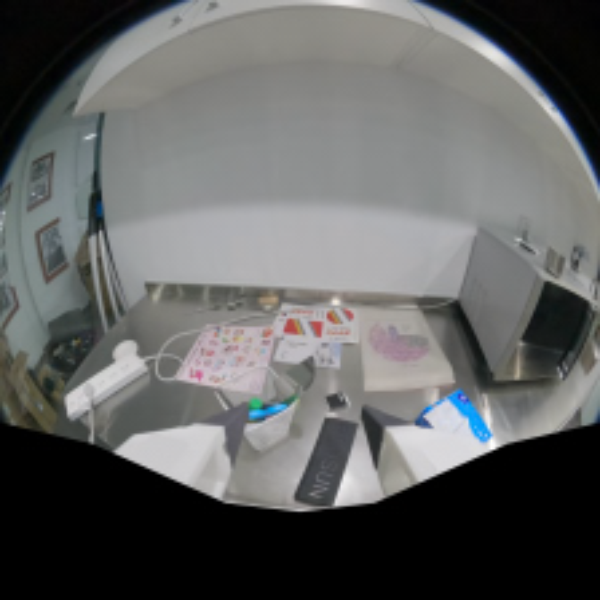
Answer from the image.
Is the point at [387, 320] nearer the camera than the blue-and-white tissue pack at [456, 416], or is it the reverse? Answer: the blue-and-white tissue pack at [456, 416]
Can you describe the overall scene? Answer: A shiny metal counter stands against a plain pale wall, with a boxy silver appliance with a dark front on the right and a white power strip on the left. Printed sheets, a container of colourful items, a long dark item and a blue packet are spread over the counter. Framed pictures hang on the wall at the far left.
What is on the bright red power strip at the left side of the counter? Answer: The power strip is white, not red.
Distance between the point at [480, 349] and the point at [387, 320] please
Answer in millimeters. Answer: 306 millimetres
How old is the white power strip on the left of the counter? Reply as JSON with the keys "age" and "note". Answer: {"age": null, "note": "The age of the power strip can't be told from the photo."}
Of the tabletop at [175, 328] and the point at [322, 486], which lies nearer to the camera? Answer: the point at [322, 486]
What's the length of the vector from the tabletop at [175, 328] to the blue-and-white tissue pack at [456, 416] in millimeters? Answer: 725 millimetres
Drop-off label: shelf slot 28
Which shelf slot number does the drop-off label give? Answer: Slot 28
